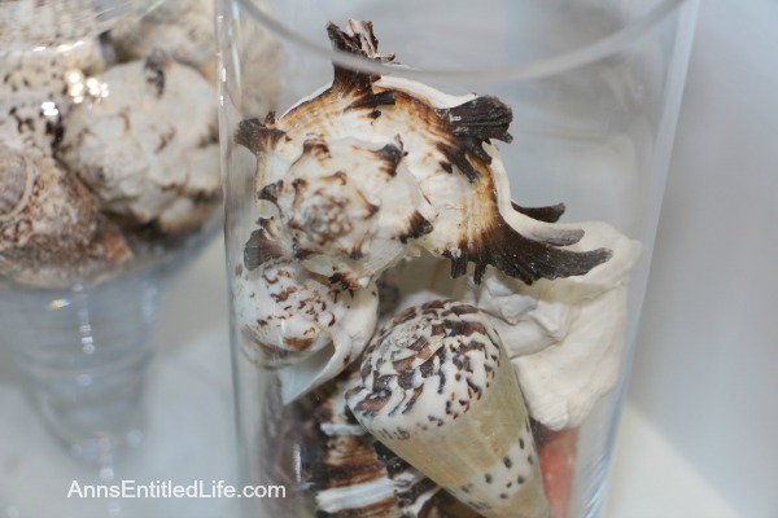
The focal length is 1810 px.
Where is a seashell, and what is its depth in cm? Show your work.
Pixel: (431, 163)
Endpoints: (249, 119), (591, 267)
Apparent span = √((591 − 249)² + (267 − 119)²) = 373 px
Actual span ≈ 8.0 cm
Distance = focal length × actual span ÷ apparent span = 1810 × 8.0 ÷ 373 = 38.8 cm
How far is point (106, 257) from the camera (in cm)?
50.9
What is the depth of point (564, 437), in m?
0.429
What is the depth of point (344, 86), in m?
0.388
